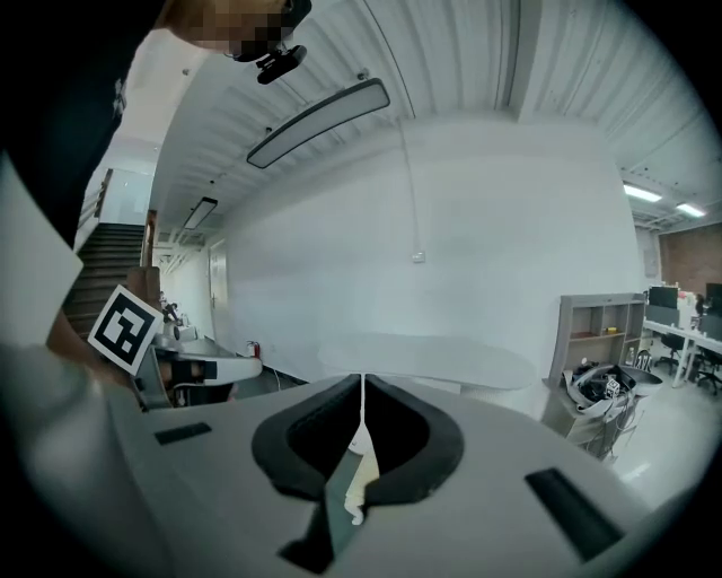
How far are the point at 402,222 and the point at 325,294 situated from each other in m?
0.845

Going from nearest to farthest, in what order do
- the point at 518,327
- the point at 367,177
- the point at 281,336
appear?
the point at 518,327, the point at 367,177, the point at 281,336

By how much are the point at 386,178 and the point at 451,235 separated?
64.7 centimetres

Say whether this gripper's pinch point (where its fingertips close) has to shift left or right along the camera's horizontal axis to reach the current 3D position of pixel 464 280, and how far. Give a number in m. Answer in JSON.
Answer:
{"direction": "right", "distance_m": 0.643}

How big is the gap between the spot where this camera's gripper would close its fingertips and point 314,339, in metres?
1.563

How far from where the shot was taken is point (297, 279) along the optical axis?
1591 mm

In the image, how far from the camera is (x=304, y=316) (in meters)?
1.577

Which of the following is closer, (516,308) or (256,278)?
(516,308)

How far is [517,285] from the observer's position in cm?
82.2

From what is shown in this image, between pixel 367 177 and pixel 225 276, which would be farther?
pixel 225 276

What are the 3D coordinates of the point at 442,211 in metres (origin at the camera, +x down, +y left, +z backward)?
(-0.496, -0.526, -1.004)

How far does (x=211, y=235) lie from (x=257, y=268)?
2079 mm

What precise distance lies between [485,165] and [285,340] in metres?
2.335

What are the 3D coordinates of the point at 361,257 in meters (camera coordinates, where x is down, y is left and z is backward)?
(-0.223, 0.007, -1.282)

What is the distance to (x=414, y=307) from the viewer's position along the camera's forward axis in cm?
112.4

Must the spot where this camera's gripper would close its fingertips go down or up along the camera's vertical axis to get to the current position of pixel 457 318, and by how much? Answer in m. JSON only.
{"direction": "down", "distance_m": 0.150}

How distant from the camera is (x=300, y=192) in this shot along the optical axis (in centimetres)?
154.4

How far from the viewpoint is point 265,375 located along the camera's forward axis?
6.177 ft

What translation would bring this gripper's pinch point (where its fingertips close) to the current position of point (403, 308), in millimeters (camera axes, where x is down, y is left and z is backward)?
(97, -290, -1052)

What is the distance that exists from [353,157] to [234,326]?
2848 mm

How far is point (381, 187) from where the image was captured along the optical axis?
3.861 ft

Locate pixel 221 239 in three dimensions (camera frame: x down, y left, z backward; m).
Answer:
(-0.833, 2.476, -2.440)

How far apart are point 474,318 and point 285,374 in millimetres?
1982

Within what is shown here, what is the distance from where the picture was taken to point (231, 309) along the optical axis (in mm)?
2314

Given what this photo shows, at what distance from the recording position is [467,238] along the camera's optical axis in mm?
950

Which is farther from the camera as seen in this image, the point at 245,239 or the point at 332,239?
the point at 245,239

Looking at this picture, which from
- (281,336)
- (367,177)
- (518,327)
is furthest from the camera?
(281,336)
